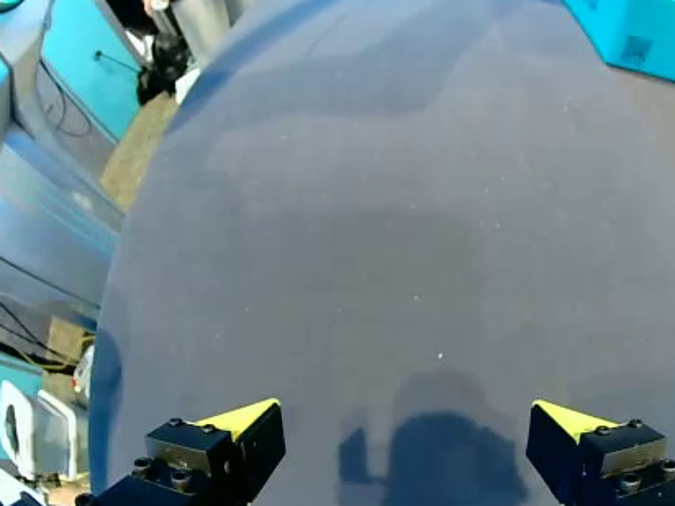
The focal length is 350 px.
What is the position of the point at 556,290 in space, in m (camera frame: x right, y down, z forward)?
(0.167, 0.027, 0.227)

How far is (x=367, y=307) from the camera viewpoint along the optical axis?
0.266 m

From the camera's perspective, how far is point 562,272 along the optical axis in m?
0.230

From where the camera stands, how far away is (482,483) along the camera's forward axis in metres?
0.186

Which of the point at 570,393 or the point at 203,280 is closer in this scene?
the point at 570,393

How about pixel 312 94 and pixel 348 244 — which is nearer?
pixel 348 244

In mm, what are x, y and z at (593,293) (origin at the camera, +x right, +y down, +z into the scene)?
(199, 29, 215)

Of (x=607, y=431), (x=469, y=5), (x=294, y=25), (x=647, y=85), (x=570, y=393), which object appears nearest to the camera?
(x=607, y=431)

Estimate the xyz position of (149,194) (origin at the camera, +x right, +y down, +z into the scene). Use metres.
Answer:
(-0.255, -0.082, 0.411)

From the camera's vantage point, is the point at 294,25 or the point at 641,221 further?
the point at 294,25

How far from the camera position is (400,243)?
281 mm

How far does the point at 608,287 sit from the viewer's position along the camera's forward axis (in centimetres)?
21.3

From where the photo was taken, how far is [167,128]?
0.470 metres

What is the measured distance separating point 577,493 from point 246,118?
0.465 m

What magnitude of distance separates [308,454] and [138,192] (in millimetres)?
400

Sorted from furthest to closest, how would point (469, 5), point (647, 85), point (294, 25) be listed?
1. point (294, 25)
2. point (469, 5)
3. point (647, 85)

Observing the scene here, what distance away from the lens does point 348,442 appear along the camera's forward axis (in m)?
0.226

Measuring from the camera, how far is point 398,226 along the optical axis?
11.32 inches

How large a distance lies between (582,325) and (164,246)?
16.42 inches

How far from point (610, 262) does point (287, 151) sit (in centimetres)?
33.4

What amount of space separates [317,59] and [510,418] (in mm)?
483

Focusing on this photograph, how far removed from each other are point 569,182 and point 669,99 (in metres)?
0.269

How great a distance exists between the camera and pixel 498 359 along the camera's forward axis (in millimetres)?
220
